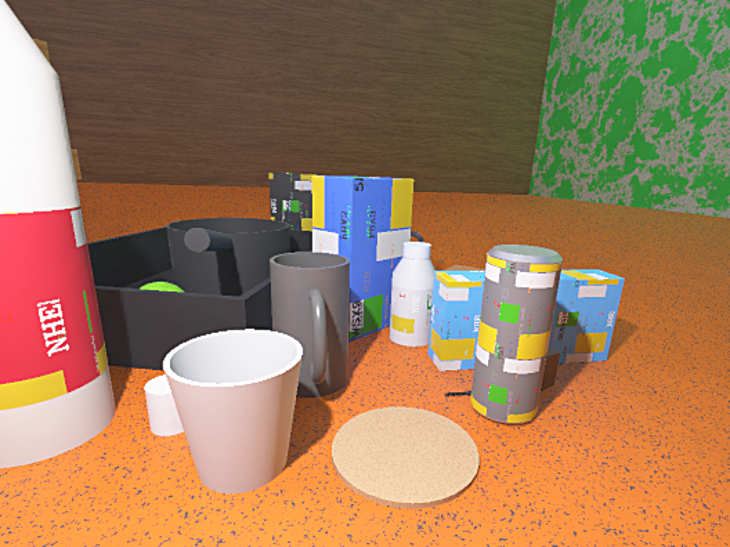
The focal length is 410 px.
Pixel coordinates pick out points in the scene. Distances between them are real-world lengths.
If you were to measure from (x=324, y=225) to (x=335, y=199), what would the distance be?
0.03 meters

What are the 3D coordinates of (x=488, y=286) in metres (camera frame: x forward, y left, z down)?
(0.301, -0.091, 0.010)

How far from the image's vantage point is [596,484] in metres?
0.25

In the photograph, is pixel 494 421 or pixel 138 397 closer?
pixel 494 421

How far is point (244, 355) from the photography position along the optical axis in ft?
0.93

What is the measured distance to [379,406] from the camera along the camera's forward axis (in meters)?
0.33

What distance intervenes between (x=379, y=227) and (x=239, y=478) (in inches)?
11.54

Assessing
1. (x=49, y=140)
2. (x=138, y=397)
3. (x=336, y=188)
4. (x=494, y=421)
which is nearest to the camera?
(x=49, y=140)

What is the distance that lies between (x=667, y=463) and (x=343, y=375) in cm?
24.9

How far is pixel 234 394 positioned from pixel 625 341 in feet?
1.52

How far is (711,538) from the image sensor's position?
211 mm

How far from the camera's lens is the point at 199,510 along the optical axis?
0.751ft

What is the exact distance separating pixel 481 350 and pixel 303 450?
0.15m

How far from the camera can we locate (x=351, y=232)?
0.43 m

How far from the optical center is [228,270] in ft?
1.84

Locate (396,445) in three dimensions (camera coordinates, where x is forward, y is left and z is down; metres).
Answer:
(0.279, -0.022, 0.119)

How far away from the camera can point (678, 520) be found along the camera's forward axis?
8.76 inches

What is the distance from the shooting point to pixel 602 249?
1.12m

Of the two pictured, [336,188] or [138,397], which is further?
[336,188]

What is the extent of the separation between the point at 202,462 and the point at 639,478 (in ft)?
0.90

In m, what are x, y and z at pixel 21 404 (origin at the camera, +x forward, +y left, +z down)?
(0.256, 0.207, 0.079)

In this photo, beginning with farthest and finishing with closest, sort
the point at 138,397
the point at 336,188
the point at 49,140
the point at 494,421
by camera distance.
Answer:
the point at 336,188 > the point at 138,397 > the point at 494,421 > the point at 49,140
